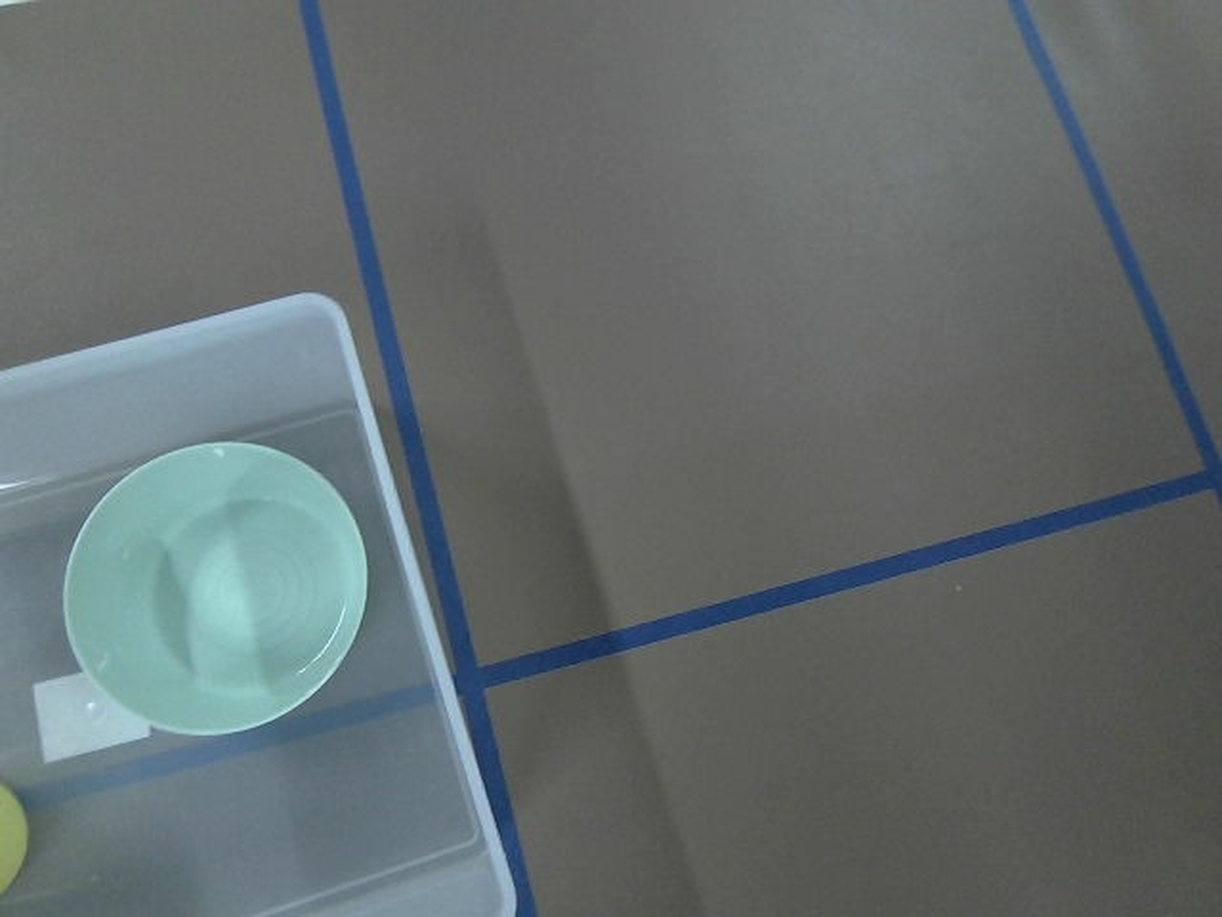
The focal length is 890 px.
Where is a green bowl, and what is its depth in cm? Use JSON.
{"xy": [214, 581], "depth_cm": 40.4}
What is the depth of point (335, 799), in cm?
38.9
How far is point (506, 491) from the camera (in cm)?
42.5
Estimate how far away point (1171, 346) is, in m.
0.474
